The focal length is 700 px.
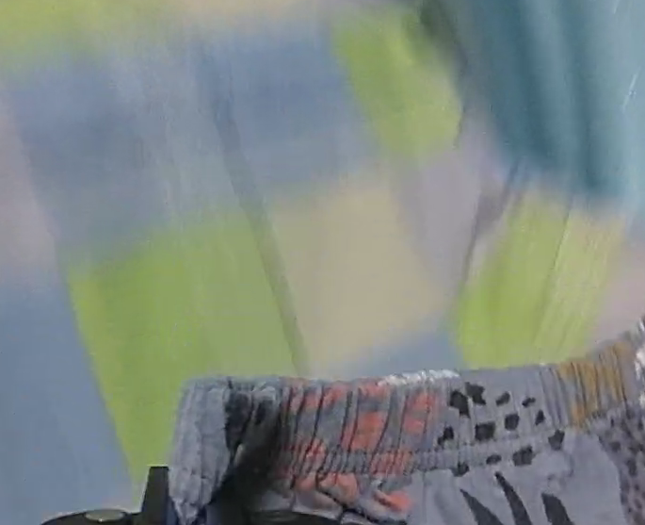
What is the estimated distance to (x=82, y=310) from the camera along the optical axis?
38.6cm

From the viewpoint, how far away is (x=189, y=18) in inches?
19.40

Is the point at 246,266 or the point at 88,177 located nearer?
the point at 88,177

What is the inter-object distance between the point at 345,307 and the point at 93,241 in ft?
0.729

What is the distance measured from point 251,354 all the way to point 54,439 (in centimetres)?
16.3

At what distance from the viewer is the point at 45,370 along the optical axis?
1.184 ft

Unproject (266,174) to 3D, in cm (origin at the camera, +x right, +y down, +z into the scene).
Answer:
(-4.0, -6.4, 51.2)

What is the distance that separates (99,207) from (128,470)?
15.9cm

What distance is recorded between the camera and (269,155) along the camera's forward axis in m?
0.518

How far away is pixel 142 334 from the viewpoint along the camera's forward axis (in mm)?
418

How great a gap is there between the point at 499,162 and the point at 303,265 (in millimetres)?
267

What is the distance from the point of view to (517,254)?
65.2 cm

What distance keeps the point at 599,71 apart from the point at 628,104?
0.051 metres

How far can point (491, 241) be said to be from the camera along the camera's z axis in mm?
664

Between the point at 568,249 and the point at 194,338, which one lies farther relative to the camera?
the point at 568,249

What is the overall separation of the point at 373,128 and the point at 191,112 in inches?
7.41

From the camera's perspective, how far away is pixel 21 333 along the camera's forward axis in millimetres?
351

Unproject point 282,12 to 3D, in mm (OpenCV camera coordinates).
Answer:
(-28, -207, 558)

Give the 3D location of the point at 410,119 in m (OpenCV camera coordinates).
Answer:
(0.083, -0.131, 0.638)

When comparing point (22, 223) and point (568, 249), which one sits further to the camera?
point (568, 249)

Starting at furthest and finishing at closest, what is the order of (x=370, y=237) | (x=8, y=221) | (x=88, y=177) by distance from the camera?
(x=370, y=237)
(x=88, y=177)
(x=8, y=221)

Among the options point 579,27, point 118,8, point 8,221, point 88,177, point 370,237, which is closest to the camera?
point 8,221

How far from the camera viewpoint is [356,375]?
551 millimetres
